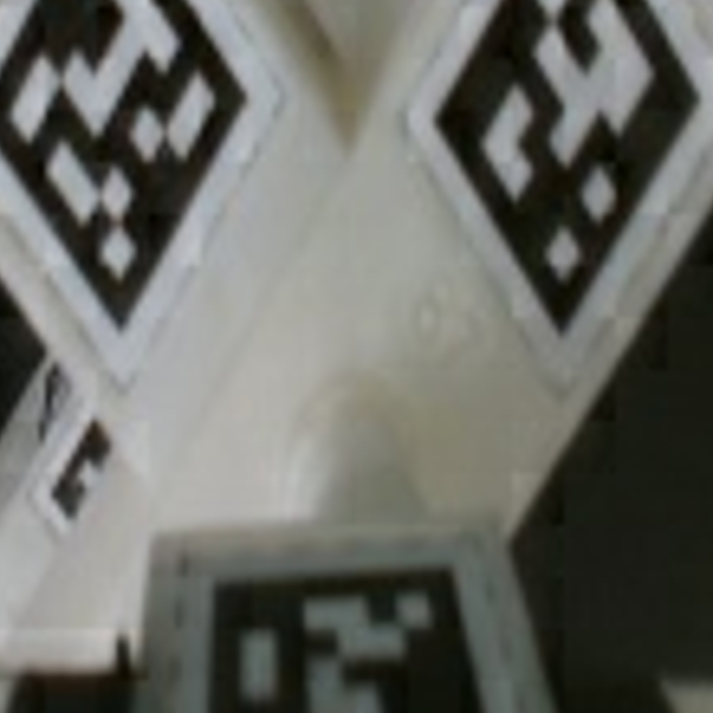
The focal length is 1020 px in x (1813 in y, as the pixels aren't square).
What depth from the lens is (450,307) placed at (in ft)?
0.36

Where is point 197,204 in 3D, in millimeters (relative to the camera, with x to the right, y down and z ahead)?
(-17, -9, 106)

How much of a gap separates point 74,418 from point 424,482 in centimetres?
9.3

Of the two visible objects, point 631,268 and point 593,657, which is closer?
point 631,268

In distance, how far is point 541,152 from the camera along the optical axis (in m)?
0.11

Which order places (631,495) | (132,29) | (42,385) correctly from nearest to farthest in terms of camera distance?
(132,29) < (42,385) < (631,495)

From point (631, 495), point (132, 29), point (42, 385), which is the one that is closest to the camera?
point (132, 29)

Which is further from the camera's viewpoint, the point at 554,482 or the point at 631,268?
the point at 554,482

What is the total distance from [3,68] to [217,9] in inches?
0.87

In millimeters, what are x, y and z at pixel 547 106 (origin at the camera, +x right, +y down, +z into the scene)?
(20, -15, 109)

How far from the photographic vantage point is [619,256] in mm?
112

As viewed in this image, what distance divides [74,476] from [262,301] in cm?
8.9

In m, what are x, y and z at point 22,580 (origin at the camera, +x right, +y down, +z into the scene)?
(-0.061, 0.023, 0.185)

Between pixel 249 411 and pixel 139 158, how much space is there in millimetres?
20

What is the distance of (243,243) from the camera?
10.7 cm

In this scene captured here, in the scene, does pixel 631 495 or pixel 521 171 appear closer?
pixel 521 171

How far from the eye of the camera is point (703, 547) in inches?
9.22

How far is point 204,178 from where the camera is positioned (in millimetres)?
105

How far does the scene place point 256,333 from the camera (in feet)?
0.36

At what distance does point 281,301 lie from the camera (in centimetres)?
10.9

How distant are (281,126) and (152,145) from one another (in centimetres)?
1.4

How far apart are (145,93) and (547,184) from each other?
4.3 cm

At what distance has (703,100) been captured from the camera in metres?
0.11
